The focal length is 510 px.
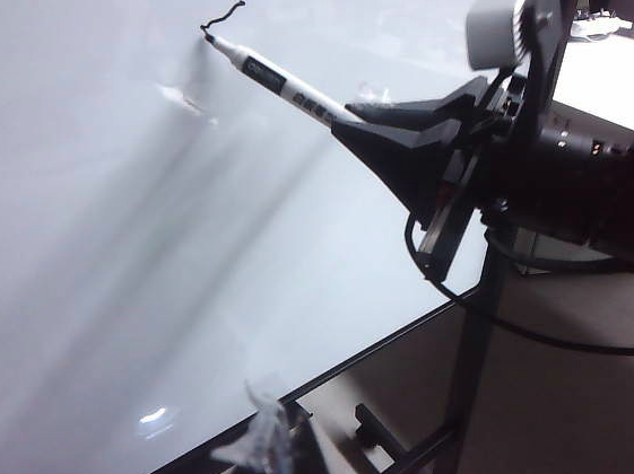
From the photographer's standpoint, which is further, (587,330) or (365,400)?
(587,330)

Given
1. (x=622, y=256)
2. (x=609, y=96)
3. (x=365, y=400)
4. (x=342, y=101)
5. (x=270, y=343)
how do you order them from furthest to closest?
1. (x=365, y=400)
2. (x=609, y=96)
3. (x=270, y=343)
4. (x=342, y=101)
5. (x=622, y=256)

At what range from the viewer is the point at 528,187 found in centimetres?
25.9

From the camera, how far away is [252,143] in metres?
0.38

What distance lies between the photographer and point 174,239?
1.265ft

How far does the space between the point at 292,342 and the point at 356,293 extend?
86mm

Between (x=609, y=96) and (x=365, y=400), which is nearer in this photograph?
(x=609, y=96)

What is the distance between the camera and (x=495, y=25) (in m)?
0.21

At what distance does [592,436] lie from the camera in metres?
1.26

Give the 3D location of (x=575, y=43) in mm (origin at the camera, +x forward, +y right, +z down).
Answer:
(1475, 760, -570)

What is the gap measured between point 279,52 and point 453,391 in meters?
0.72

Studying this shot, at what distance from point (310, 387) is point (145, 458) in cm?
18.4

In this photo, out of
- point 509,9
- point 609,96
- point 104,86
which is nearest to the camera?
point 509,9

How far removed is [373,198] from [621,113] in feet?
2.65

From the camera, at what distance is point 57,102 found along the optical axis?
295 millimetres

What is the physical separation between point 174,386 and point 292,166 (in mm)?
221

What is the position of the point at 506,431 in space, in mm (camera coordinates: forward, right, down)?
(1282, 475, 487)

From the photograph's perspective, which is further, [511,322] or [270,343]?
[511,322]

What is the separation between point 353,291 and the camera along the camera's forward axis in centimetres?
55.0

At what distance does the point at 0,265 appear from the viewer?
1.062 ft

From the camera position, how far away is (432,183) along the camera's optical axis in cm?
27.9

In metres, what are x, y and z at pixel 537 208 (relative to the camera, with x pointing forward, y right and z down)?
(0.260, 0.113, -0.015)

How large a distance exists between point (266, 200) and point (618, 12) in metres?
1.68
